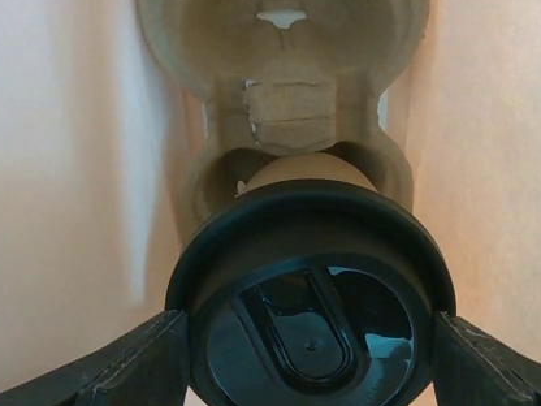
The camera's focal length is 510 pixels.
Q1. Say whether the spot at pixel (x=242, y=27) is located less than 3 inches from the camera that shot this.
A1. Nope

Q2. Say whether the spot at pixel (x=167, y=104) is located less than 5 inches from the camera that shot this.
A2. Nope

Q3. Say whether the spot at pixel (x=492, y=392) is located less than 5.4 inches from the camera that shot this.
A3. Yep

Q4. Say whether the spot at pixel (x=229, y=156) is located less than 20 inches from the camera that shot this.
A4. Yep

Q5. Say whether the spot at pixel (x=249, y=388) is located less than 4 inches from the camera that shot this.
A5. Nope

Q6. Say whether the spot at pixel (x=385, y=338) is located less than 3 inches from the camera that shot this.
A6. Nope

